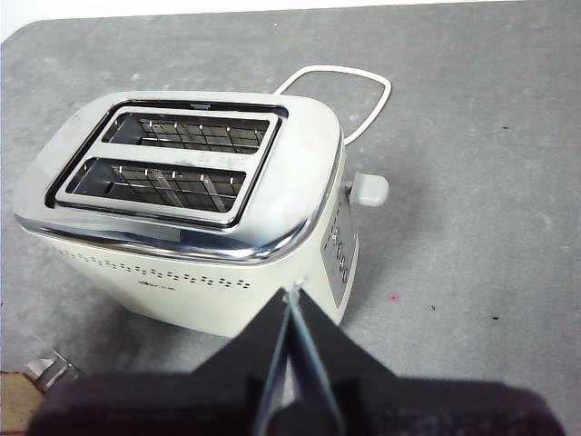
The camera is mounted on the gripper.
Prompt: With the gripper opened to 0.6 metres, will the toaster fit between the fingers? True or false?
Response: true

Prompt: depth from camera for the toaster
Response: around 0.266 metres

